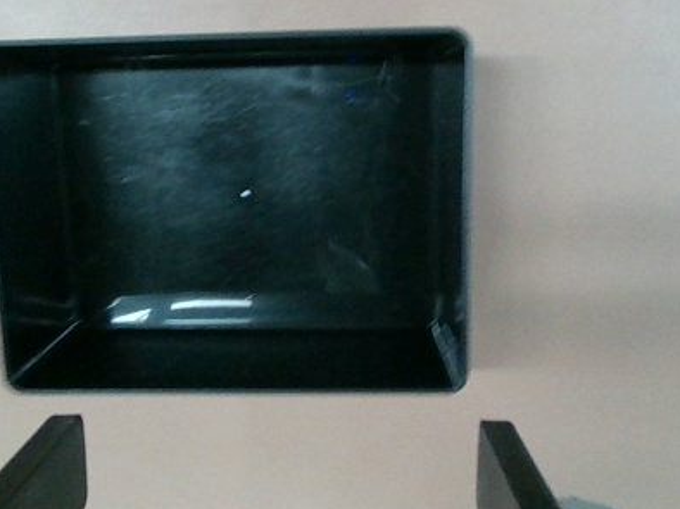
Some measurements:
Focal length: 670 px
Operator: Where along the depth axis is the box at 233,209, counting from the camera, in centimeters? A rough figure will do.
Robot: approximately 52 centimeters
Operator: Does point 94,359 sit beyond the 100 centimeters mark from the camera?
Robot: no
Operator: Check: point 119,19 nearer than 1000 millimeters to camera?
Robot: yes
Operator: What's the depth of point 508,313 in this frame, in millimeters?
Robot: approximately 545 millimeters
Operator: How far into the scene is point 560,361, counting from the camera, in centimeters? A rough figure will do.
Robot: approximately 55 centimeters
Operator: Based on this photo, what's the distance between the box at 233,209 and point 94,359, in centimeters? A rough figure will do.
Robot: approximately 15 centimeters
